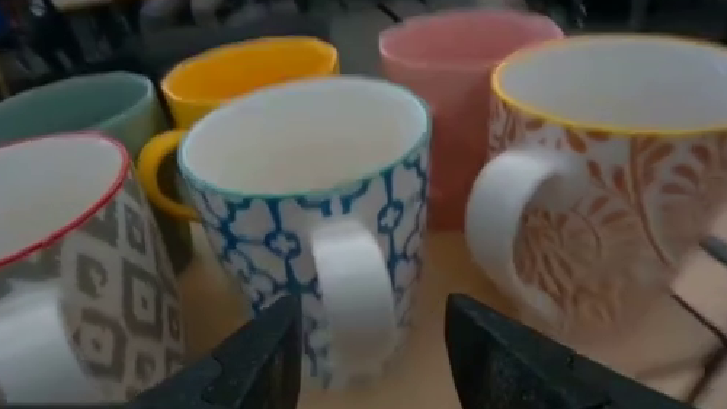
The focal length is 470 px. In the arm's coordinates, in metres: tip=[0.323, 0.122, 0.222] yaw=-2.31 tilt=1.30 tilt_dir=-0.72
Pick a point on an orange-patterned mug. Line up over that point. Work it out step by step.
Orange-patterned mug: at (634, 115)
Where the gripper would land: (379, 317)
Error right in the picture ~ 0.103 m
Error up in the picture ~ 0.093 m
Picture right, in the arm's axes = (cos(yaw), sin(yaw)) = (cos(-2.31), sin(-2.31)) = (-0.674, -0.739)
Picture up, in the arm's axes = (-sin(yaw), cos(yaw)) = (0.739, -0.674)
Move = error right * picture right + error up * picture up = 0.103 * (-0.674, -0.739) + 0.093 * (0.739, -0.674) = (-0.001, -0.139) m
Goal = tip + move = (0.323, 0.122) + (-0.001, -0.139) = (0.322, -0.017) m
Length of the move = sqrt((-0.001)**2 + (-0.139)**2) = 0.139 m
Lined up already (within 0.02 m)? 0.139 >= 0.02, so no
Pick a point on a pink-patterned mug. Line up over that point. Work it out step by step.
Pink-patterned mug: at (444, 50)
Where the gripper would land: (379, 317)
Error right in the picture ~ 0.049 m
Error up in the picture ~ 0.191 m
Picture right, in the arm's axes = (cos(yaw), sin(yaw)) = (cos(-2.31), sin(-2.31)) = (-0.674, -0.739)
Picture up, in the arm's axes = (-sin(yaw), cos(yaw)) = (0.739, -0.674)
Move = error right * picture right + error up * picture up = 0.049 * (-0.674, -0.739) + 0.191 * (0.739, -0.674) = (0.108, -0.165) m
Goal = tip + move = (0.323, 0.122) + (0.108, -0.165) = (0.431, -0.043) m
Length of the move = sqrt(0.108**2 + (-0.165)**2) = 0.197 m
Lined up already (within 0.02 m)? 0.197 >= 0.02, so no
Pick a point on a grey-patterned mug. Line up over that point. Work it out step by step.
Grey-patterned mug: at (21, 277)
Where the gripper would land: (379, 317)
Error right in the picture ~ -0.092 m
Error up in the picture ~ 0.015 m
Picture right, in the arm's axes = (cos(yaw), sin(yaw)) = (cos(-2.31), sin(-2.31)) = (-0.674, -0.739)
Picture up, in the arm's axes = (-sin(yaw), cos(yaw)) = (0.739, -0.674)
Move = error right * picture right + error up * picture up = -0.092 * (-0.674, -0.739) + 0.015 * (0.739, -0.674) = (0.073, 0.058) m
Goal = tip + move = (0.323, 0.122) + (0.073, 0.058) = (0.396, 0.180) m
Length of the move = sqrt(0.073**2 + 0.058**2) = 0.093 m
Lined up already (within 0.02 m)? 0.093 >= 0.02, so no
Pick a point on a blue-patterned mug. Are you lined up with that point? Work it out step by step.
Blue-patterned mug: at (301, 160)
Where the gripper would land: (379, 317)
Error right in the picture ~ -0.024 m
Error up in the picture ~ 0.085 m
Picture right, in the arm's axes = (cos(yaw), sin(yaw)) = (cos(-2.31), sin(-2.31)) = (-0.674, -0.739)
Picture up, in the arm's axes = (-sin(yaw), cos(yaw)) = (0.739, -0.674)
Move = error right * picture right + error up * picture up = -0.024 * (-0.674, -0.739) + 0.085 * (0.739, -0.674) = (0.079, -0.040) m
Goal = tip + move = (0.323, 0.122) + (0.079, -0.040) = (0.402, 0.082) m
Length of the move = sqrt(0.079**2 + (-0.040)**2) = 0.089 m
Lined up (within 0.02 m)? 0.089 >= 0.02, so no
